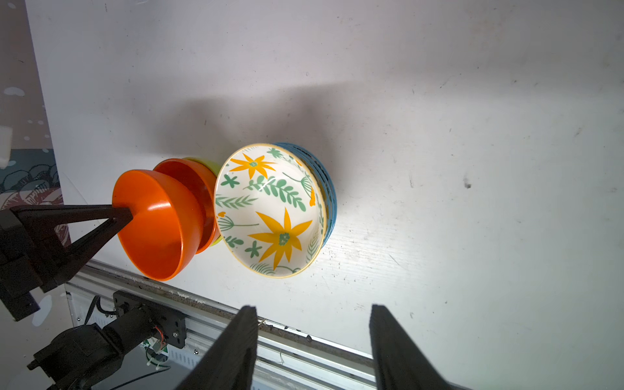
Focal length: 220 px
the orange bowl at (161, 237) physical width: 11.1 centimetres
the floral bowl at (269, 209) depth (from camera): 25.8 centimetres
the orange bowl at (161, 237) distance from viewpoint: 26.7 centimetres
